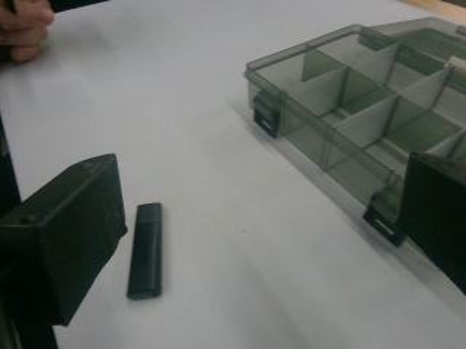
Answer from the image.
Prompt: Depth reading at the dark USB stick seen at (144, 271)? In cm, please. Format: JSON
Response: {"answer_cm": 17.4}

Prompt: Before the grasp: does the dark USB stick seen at (144, 271) fit within a 3cm grip aperture? Format: JSON
Response: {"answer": true}

